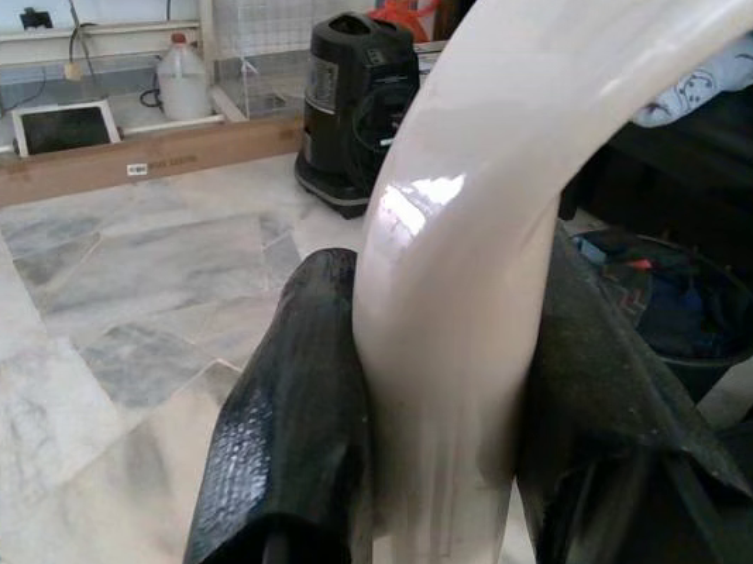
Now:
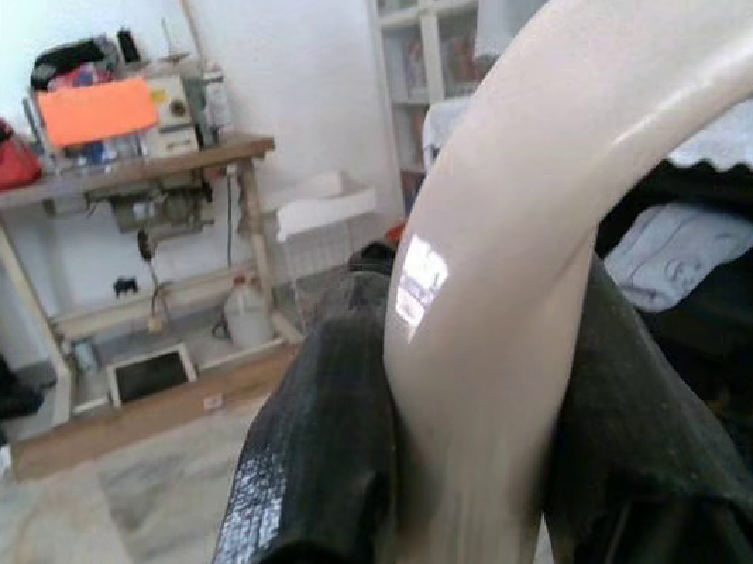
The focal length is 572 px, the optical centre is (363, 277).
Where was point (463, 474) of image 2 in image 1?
moved
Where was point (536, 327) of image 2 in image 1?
moved
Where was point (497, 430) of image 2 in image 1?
moved
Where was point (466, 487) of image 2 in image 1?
moved
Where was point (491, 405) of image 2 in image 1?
moved
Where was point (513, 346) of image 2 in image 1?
moved
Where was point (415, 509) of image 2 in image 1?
on the gripper
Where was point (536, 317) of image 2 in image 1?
moved
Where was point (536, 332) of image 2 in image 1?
moved
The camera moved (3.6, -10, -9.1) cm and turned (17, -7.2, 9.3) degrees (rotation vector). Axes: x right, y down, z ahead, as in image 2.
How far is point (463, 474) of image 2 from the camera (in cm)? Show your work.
Same point in image 1: it moved, so can't triangulate
Estimated depth ≈ 6.6 cm
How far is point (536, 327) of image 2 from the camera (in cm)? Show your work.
Same point in image 1: it moved, so can't triangulate
Estimated depth ≈ 5.7 cm
